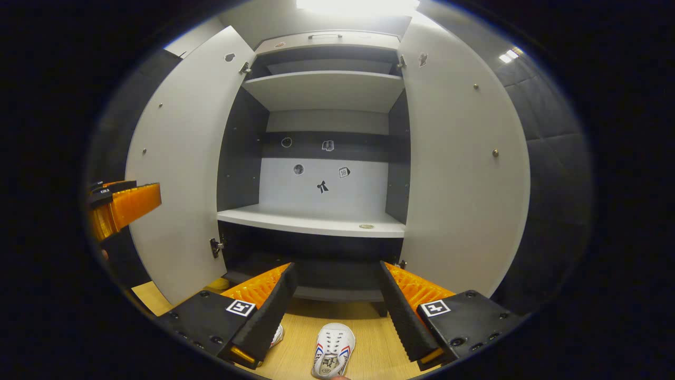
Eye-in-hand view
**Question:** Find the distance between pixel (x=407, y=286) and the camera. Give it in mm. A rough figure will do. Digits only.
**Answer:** 96

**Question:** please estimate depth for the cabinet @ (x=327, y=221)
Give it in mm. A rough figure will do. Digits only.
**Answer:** 411

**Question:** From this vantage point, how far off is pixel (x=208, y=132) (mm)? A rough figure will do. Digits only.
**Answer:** 284

